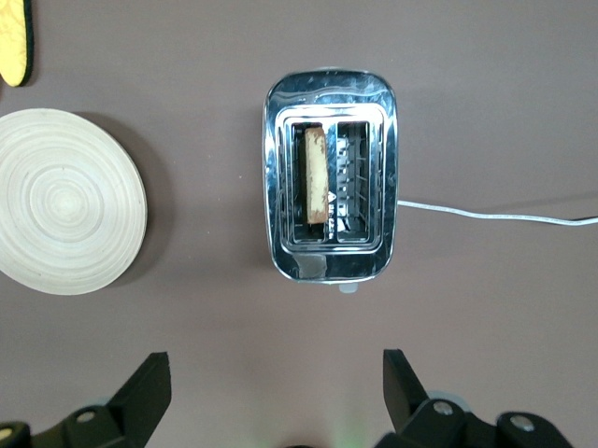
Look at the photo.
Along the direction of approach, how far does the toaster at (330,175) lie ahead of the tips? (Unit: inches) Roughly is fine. I'd say 10 inches.
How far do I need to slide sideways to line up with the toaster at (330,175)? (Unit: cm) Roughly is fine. Probably 5 centimetres to the right.
